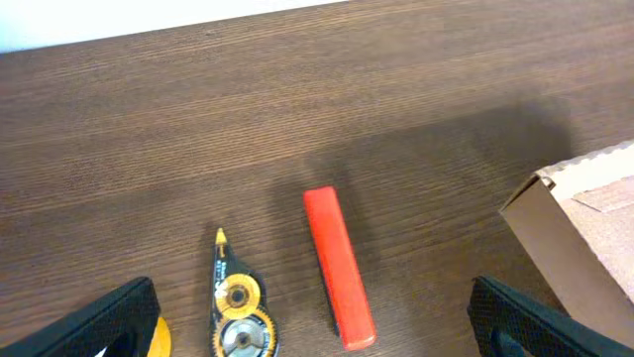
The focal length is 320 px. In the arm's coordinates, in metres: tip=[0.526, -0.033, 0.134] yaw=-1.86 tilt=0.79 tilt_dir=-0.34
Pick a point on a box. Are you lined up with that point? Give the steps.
Box: at (567, 212)
Where the gripper would land if lowered straight down: (303, 292)
Offset right in the picture ≈ 0.122 m
Offset up in the picture ≈ 0.036 m
Picture right, in the arm's axes = (cos(yaw), sin(yaw)) = (cos(-1.86), sin(-1.86)) = (-0.285, -0.958)
Picture up, in the arm's axes = (-sin(yaw), cos(yaw)) = (0.958, -0.285)
Move = offset right × picture right + offset up × picture up = 0.122 × (-0.285, -0.958) + 0.036 × (0.958, -0.285) = (0.000, -0.127) m
Goal = tip + move = (0.526, -0.033) + (0.000, -0.127) = (0.526, -0.160) m
Length of the move = √(0.000² + (-0.127)²) = 0.127 m
Lined up (within 0.02 m)? 0.127 ≥ 0.02, so no
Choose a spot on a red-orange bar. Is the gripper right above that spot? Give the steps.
Red-orange bar: at (344, 284)
Where the gripper would land if lowered straight down: (303, 292)
Offset right in the picture ≈ 0.025 m
Offset up in the picture ≈ 0.004 m
Picture right, in the arm's axes = (cos(yaw), sin(yaw)) = (cos(-1.86), sin(-1.86)) = (-0.285, -0.958)
Picture up, in the arm's axes = (-sin(yaw), cos(yaw)) = (0.958, -0.285)
Move = offset right × picture right + offset up × picture up = 0.025 × (-0.285, -0.958) + 0.004 × (0.958, -0.285) = (-0.003, -0.025) m
Goal = tip + move = (0.526, -0.033) + (-0.003, -0.025) = (0.523, -0.058) m
Length of the move = √((-0.003)² + (-0.025)²) = 0.025 m
Lined up (within 0.02 m)? 0.025 ≥ 0.02, so no
